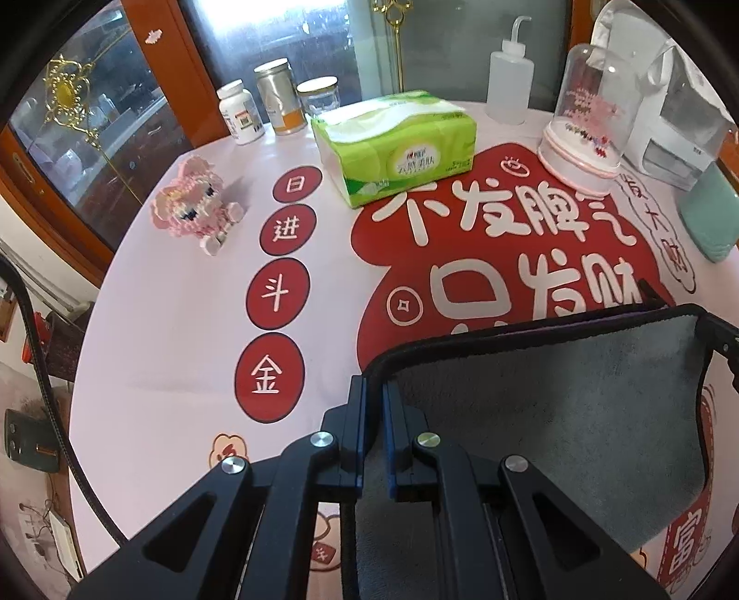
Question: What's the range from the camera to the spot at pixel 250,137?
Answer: 13.5 inches

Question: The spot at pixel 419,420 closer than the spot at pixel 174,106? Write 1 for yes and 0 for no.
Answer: 1

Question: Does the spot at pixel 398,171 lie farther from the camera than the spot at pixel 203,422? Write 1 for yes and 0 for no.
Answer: 1

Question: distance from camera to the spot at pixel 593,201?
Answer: 8.8 inches

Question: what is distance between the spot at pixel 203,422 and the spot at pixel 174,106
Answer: 20.0 inches

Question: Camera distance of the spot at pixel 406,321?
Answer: 7.6 inches

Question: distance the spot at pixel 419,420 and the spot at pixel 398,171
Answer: 8.2 inches

